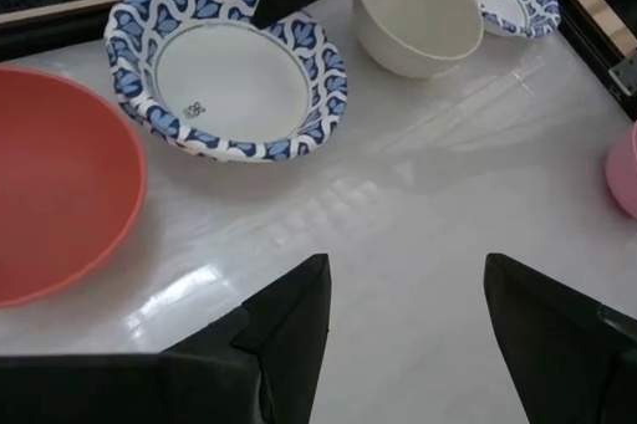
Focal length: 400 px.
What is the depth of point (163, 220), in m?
0.314
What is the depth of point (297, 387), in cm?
7.6
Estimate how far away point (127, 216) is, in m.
0.258
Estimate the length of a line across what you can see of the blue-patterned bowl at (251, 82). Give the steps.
Actual span ~ 18.6 cm
Edge pixels: (111, 69), (344, 69)
Span in pixels = 344 - 111 = 233 px
